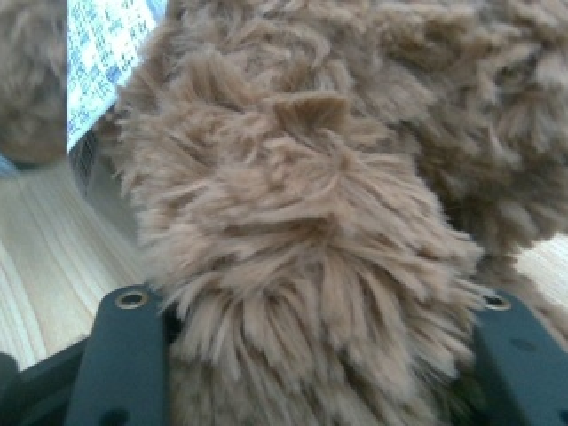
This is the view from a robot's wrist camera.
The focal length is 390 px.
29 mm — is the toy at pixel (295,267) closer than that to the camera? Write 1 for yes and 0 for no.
0
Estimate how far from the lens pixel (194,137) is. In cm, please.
roughly 7.5 cm
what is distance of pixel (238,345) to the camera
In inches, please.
roughly 2.4 in
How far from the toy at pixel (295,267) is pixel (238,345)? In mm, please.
roughly 15 mm
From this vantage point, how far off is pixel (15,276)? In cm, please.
roughly 17.2 cm
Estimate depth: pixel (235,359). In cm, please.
roughly 6.0 cm
